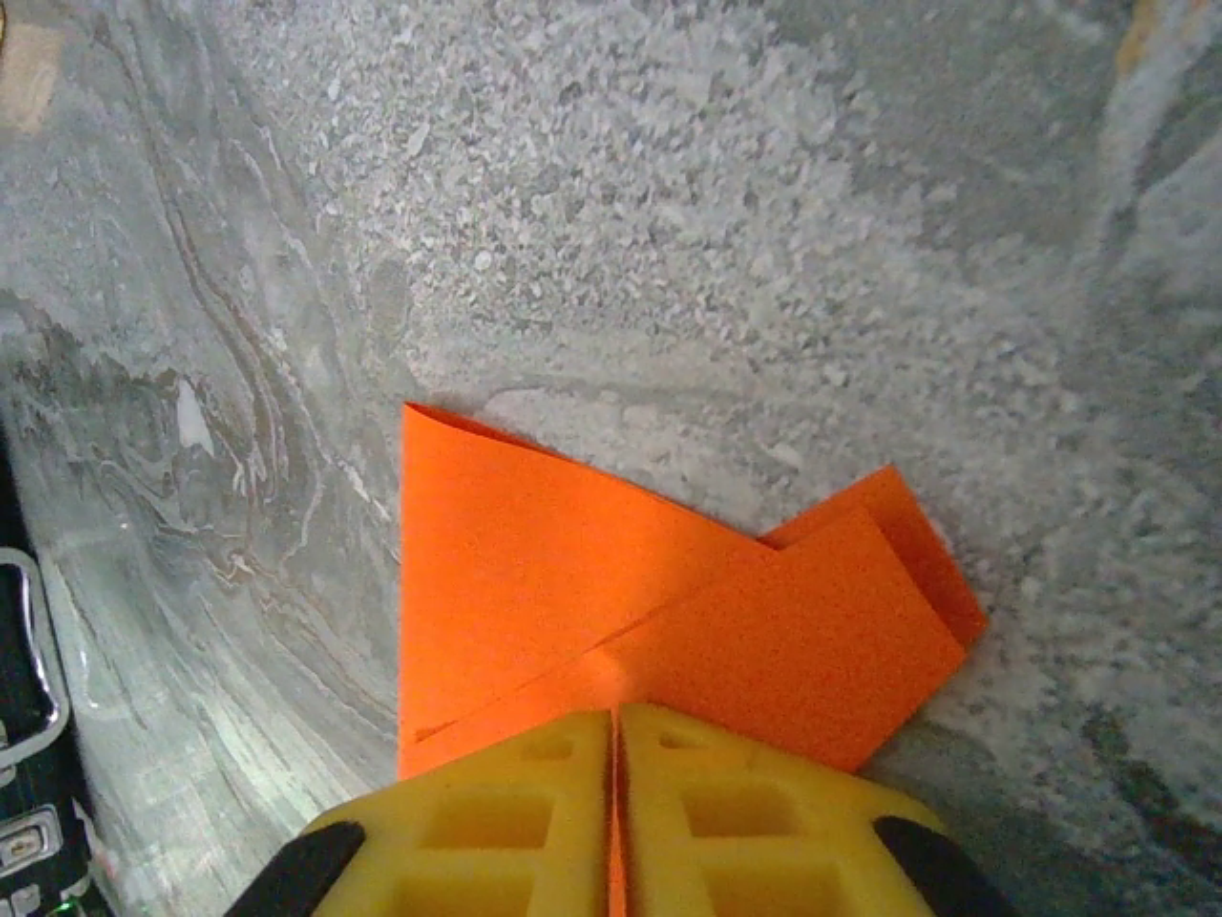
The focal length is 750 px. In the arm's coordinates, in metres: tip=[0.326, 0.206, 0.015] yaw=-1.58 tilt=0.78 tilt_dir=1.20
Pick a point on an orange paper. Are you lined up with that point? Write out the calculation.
Orange paper: at (566, 591)
Spot straight below the gripper: (633, 734)
Offset right in the image ≈ -0.009 m
Offset up in the image ≈ 0.018 m
Image right, in the arm's axes = (cos(yaw), sin(yaw)) = (cos(-1.58), sin(-1.58)) = (-0.009, -1.000)
Image up, in the arm's axes = (-sin(yaw), cos(yaw)) = (1.000, -0.009)
Move = offset right × image right + offset up × image up = -0.009 × (-0.009, -1.000) + 0.018 × (1.000, -0.009) = (0.018, 0.009) m
New position = tip + move = (0.326, 0.206) + (0.018, 0.009) = (0.344, 0.215) m
Length of the move = √(0.018² + 0.009²) = 0.02012 m
Lined up (within 0.02 m)? 0.02012 ≥ 0.02, so no
